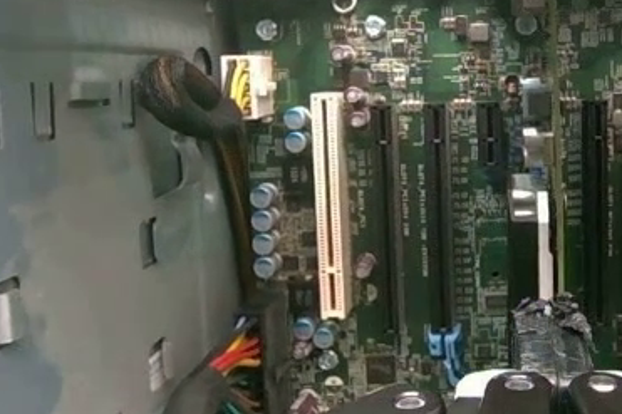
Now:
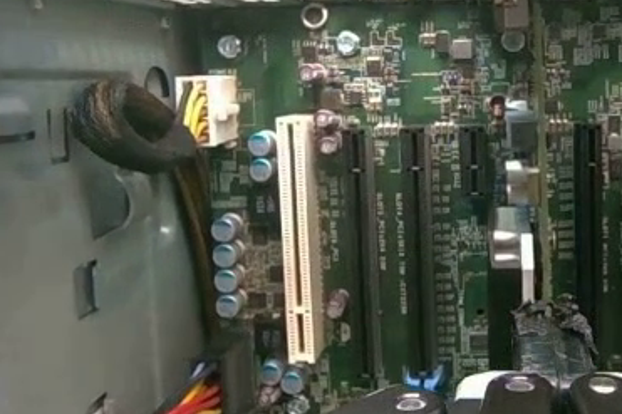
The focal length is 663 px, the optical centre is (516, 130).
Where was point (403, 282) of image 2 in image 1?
[424, 247]
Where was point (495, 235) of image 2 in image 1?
[513, 194]
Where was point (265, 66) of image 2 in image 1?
[299, 47]
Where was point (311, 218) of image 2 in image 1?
[341, 187]
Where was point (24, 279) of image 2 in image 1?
[102, 227]
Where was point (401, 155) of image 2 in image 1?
[423, 129]
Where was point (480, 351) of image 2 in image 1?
[495, 310]
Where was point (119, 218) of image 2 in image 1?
[174, 181]
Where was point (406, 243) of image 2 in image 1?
[427, 211]
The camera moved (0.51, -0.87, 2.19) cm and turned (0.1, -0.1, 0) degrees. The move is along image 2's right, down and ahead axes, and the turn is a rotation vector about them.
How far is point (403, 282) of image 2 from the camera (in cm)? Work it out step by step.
Same point in image 1: (424, 247)
Lens distortion: small
Corrected for the turn = (424, 247) rotated by (-0.1, 0.1, 0) degrees = (425, 248)
Shift in y = 248 − 282 = -34 px
Pixels from centre = 248 − 130 = 118 px
Depth = (focal length × move down − pixels from centre × move ahead) ÷ shift = (663 × (-0.87) − 118 × 2.19) ÷ (-34) = (-576.81 − 258.42) ÷ (-34) = -835.23 ÷ (-34) = 24.6 cm
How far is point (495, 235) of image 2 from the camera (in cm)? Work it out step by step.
Same point in image 1: (513, 194)
Lens distortion: small
Corrected for the turn = (513, 194) rotated by (-0.1, 0.1, 0) degrees = (514, 195)
Shift in y = 195 − 235 = -40 px
Pixels from centre = 195 − 130 = 65 px
Depth = (focal length × move down − pixels from centre × move ahead) ÷ shift = (663 × (-0.87) − 65 × 2.19) ÷ (-40) = (-576.81 − 142.35) ÷ (-40) = -719.16 ÷ (-40) = 18.0 cm
